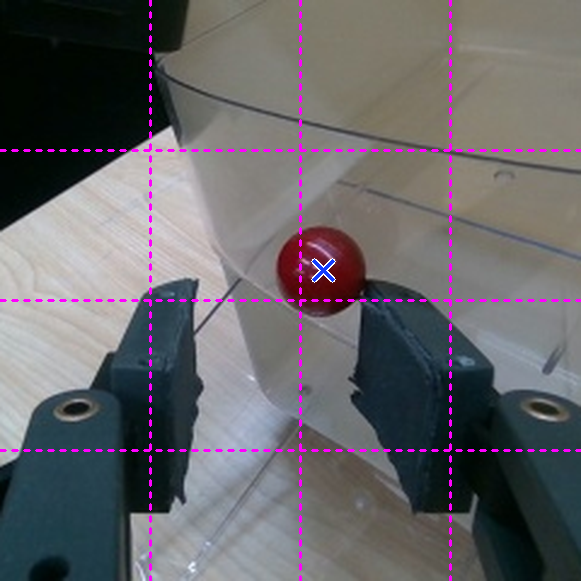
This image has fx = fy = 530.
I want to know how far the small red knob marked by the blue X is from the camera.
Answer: roughly 96mm
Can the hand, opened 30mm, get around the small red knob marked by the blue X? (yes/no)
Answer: yes
